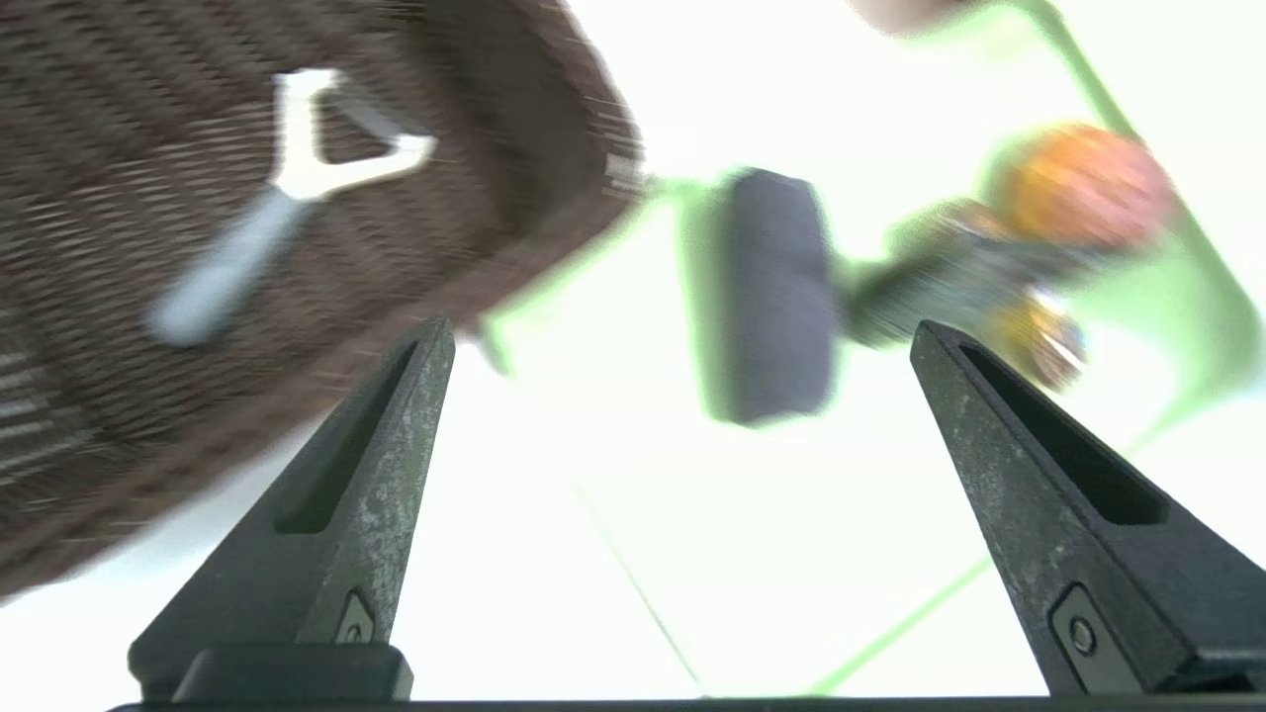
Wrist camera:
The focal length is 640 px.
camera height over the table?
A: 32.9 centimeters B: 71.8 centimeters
A
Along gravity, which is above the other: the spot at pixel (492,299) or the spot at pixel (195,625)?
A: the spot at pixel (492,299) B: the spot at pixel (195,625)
B
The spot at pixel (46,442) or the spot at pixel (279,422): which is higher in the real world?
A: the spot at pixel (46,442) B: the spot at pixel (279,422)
B
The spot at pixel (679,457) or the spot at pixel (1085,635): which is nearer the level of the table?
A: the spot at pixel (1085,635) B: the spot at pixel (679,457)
B
